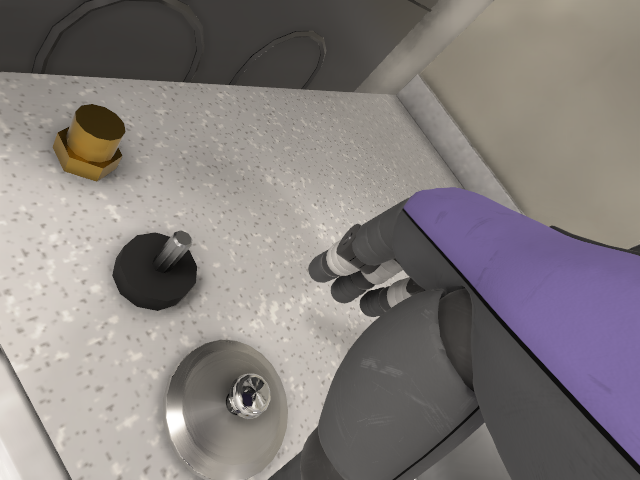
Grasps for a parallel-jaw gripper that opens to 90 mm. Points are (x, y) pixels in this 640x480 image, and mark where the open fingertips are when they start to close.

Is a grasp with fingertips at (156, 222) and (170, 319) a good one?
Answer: Yes

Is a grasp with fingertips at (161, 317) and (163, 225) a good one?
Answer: Yes

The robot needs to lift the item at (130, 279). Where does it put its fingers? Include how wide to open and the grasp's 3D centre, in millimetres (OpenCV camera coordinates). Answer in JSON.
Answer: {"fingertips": [[106, 230], [207, 302]], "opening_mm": 62, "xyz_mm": [-83, 15, 211]}

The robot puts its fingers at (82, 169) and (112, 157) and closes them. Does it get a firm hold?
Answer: No

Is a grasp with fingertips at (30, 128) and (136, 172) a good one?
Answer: Yes

